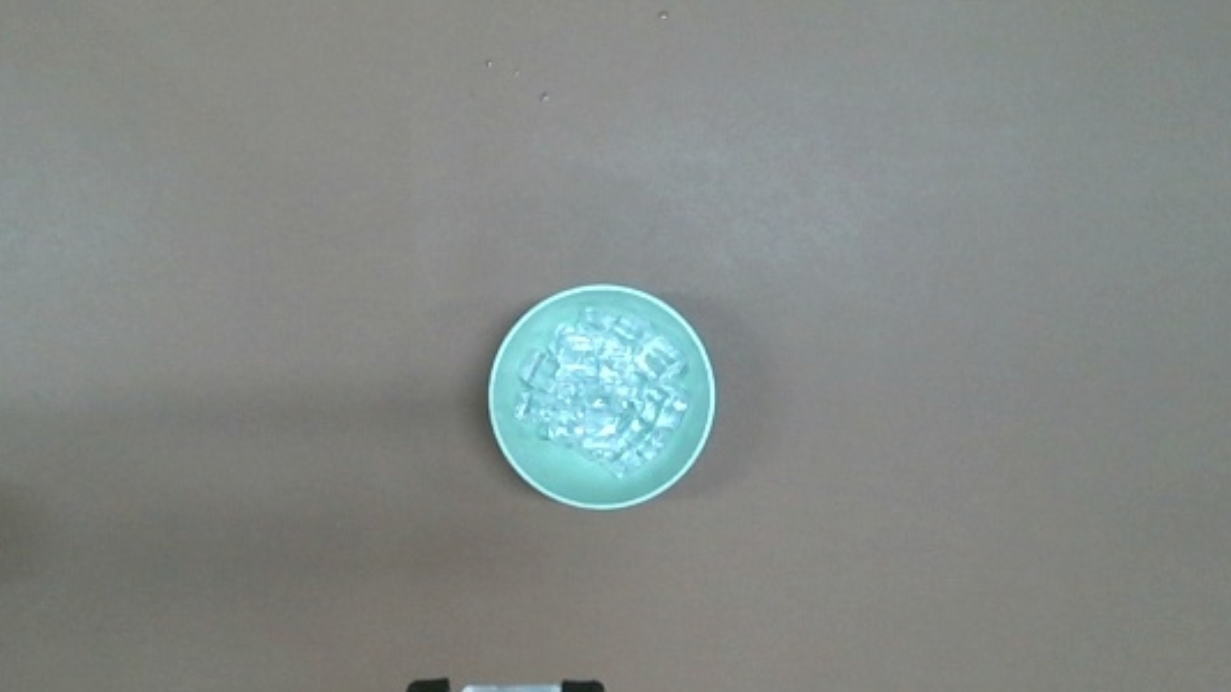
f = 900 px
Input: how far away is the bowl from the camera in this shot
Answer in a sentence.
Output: The depth is 56.2 cm.
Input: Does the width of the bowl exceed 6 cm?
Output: Yes.
